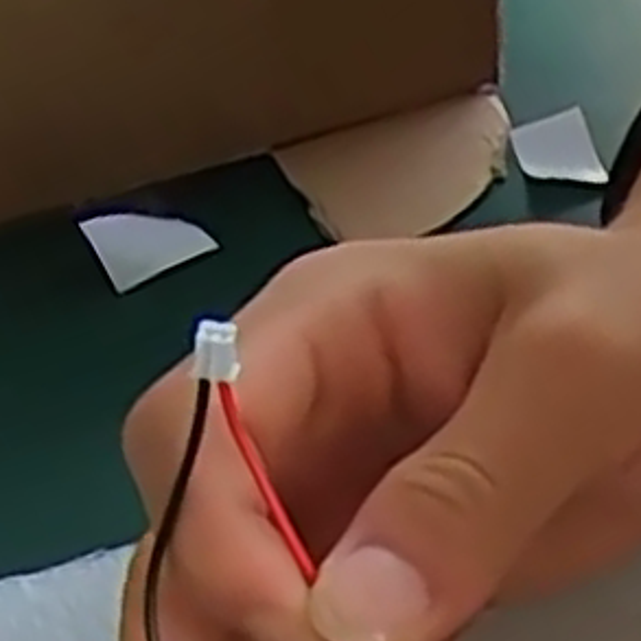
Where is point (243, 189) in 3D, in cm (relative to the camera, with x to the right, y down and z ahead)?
(-2.1, -3.6, 37.9)

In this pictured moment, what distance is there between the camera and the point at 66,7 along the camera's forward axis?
33.4 centimetres

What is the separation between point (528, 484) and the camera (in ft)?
0.616

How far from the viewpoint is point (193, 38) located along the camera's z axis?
0.346 m

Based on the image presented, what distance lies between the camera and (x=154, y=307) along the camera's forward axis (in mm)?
355

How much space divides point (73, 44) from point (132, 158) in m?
0.038

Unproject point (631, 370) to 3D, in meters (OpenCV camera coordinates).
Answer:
(0.044, 0.007, 0.194)

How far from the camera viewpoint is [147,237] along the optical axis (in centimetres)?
35.6

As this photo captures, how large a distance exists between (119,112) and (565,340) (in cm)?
18.9

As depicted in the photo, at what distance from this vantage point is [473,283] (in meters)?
0.209

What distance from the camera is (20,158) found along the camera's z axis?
0.355 metres

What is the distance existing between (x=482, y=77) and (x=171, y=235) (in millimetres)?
103

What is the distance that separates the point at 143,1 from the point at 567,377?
18.6 centimetres

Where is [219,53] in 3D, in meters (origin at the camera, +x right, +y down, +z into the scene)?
(-0.025, -0.067, 0.353)

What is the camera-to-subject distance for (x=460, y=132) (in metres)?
0.387

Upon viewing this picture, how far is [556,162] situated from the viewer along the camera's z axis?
373mm

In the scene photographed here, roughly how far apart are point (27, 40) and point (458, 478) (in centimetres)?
19.3
